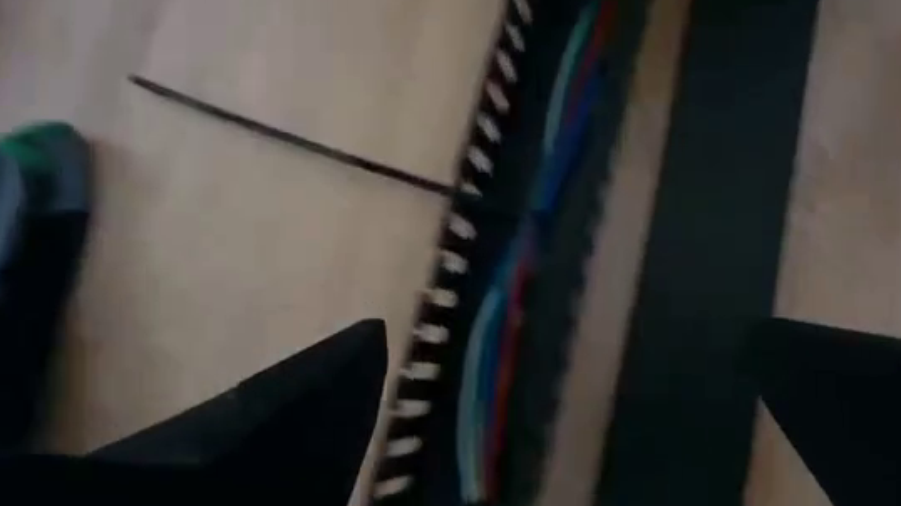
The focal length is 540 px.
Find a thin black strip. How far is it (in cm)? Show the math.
Pixel: (679, 439)
Edges: (650, 236), (778, 257)
Size in pixels = sqrt((778 - 650)^2 + (257 - 236)^2) = 130 px
Real size: about 4.7 cm
Depth = focal length * real size / size in pixels = 540 * 4.7 / 130 = 19.5 cm
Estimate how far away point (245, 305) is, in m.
0.254
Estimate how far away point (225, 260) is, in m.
0.263
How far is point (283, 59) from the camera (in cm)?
28.5
